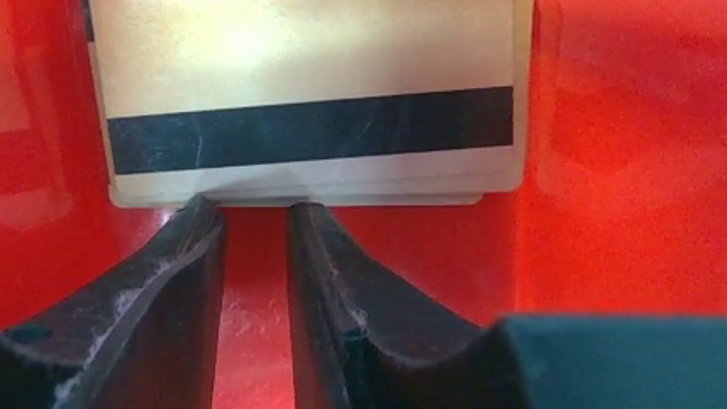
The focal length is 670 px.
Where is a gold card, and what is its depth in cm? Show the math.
Pixel: (304, 55)
Edge pixels: (98, 86), (527, 48)
Size in pixels = √((527 - 98)² + (86 - 48)²) = 431 px
Physical size ≈ 8.9 cm
Depth = focal length × physical size / size in pixels = 670 × 8.9 / 431 = 13.8 cm
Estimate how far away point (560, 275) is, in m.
0.133
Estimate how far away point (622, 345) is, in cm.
3.3
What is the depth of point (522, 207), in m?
0.150
